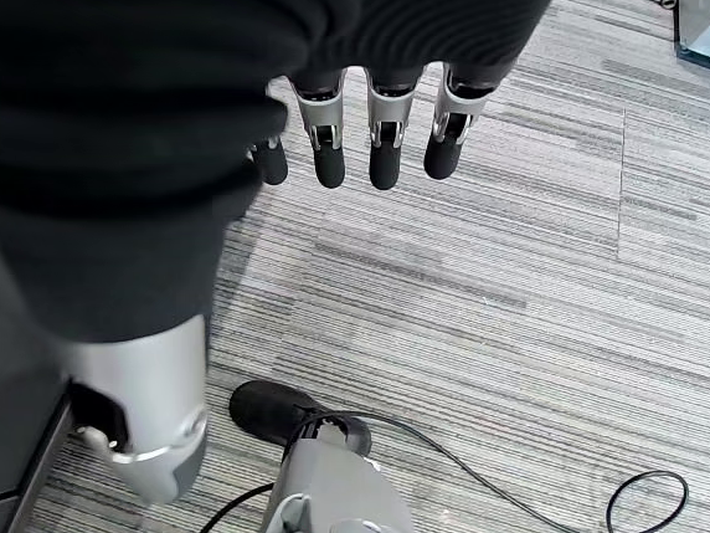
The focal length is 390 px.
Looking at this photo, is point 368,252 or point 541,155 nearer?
point 368,252

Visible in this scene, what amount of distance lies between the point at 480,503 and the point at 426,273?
12.13 inches

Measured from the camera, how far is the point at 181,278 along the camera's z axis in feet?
0.209

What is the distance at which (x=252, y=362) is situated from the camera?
530 millimetres

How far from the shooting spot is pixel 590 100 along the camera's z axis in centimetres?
72.6

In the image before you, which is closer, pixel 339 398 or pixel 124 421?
pixel 124 421

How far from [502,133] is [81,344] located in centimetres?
73.3

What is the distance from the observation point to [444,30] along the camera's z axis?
0.077 metres

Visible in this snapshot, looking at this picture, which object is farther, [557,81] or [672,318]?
[557,81]

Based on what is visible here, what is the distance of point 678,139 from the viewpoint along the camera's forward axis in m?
0.711

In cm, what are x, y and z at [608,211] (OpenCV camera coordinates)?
(41.7, -9.0, 65.0)

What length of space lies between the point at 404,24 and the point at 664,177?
810 millimetres

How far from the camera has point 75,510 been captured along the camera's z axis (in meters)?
0.462

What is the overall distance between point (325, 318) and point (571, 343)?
357 mm

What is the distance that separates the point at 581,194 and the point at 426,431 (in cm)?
46.3

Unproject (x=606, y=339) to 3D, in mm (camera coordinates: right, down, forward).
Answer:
(366, 107, 573)

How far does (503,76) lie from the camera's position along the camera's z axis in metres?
0.107

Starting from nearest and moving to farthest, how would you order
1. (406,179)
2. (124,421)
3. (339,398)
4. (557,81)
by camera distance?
(124,421)
(339,398)
(406,179)
(557,81)

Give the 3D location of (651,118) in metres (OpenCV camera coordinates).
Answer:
(0.540, -0.269, 0.723)

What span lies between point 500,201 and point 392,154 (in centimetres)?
51.0

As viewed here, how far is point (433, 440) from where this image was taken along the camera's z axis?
0.511 meters

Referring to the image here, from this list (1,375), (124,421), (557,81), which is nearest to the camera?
(124,421)

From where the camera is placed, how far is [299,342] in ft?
1.780
